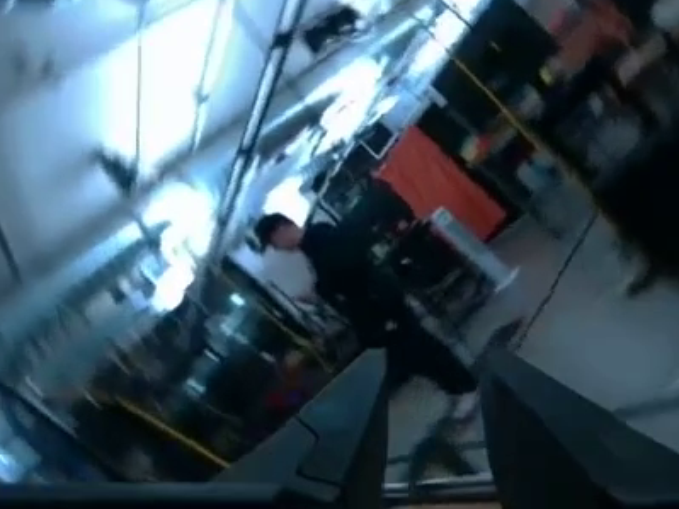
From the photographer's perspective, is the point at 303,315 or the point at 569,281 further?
the point at 303,315

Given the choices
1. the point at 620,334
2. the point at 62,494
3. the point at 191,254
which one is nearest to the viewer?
the point at 62,494

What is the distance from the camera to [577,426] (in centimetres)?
6.9

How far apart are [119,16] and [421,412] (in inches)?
131.49

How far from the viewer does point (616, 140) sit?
2998 mm

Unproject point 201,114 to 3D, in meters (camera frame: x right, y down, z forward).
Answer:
(-1.122, -1.145, 4.705)

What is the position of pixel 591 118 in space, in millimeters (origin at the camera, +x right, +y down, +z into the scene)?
(1402, -757, 3009)

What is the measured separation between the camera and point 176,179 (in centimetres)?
493.6

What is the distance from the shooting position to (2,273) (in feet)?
14.20

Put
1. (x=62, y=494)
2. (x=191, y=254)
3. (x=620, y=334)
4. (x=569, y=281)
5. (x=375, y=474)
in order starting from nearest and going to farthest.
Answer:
(x=62, y=494) → (x=375, y=474) → (x=620, y=334) → (x=569, y=281) → (x=191, y=254)

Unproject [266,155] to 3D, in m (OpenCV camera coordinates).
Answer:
(-0.631, -0.864, 4.985)

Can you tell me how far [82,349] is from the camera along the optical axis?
15.390 feet

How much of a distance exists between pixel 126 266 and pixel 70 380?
1.03 m

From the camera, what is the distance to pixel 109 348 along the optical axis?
4.76 meters

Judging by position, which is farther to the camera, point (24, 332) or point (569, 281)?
point (24, 332)

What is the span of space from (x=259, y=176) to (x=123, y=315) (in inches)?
65.70

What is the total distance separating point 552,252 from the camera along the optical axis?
425.0cm

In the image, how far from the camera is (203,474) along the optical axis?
1.47 metres

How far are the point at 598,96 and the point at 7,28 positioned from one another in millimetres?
3360

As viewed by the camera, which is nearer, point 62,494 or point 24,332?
point 62,494

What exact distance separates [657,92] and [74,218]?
4139 mm

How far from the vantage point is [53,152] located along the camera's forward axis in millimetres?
4071
